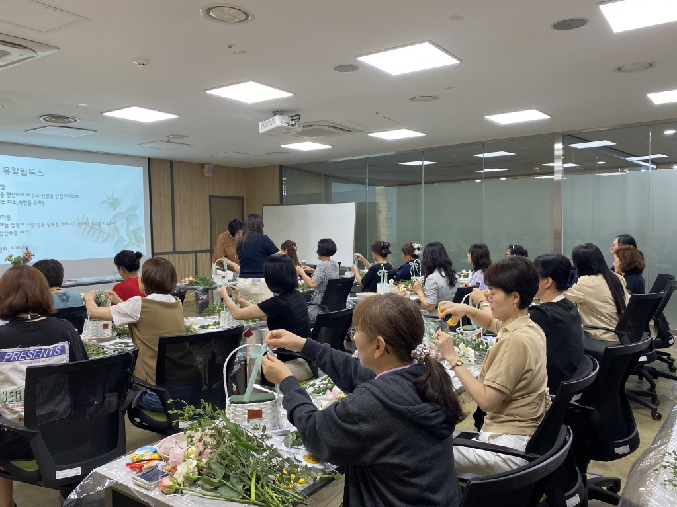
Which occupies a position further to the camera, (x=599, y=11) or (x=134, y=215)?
(x=134, y=215)

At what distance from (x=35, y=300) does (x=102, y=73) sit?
276 centimetres

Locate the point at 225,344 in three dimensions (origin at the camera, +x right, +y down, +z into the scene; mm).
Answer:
(-593, 479, 2681)

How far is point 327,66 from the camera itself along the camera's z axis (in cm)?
422

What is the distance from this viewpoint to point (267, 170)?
10.9 meters

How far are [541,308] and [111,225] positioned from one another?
8220 mm

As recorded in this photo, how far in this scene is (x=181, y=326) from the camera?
305cm

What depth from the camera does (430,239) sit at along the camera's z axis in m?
8.93

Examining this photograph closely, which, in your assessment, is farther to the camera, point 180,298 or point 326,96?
point 326,96

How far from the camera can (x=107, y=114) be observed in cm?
583

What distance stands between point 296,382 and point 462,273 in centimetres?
563

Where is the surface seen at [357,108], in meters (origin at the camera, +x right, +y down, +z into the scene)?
(0.22, -1.63, 5.73)

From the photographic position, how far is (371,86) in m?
4.82

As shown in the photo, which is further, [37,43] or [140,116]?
[140,116]

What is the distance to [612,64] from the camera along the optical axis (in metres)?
4.30

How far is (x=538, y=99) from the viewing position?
5468 millimetres

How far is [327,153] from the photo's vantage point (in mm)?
9157

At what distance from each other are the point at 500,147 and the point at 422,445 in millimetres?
7432

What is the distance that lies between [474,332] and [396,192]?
647 cm

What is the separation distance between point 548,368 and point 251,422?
146 centimetres

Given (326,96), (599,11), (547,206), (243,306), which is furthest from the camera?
(547,206)

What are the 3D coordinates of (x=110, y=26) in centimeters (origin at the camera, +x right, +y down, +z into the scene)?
(-151, -150, 335)

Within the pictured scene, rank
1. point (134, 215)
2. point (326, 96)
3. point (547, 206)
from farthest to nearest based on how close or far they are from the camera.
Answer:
point (134, 215), point (547, 206), point (326, 96)
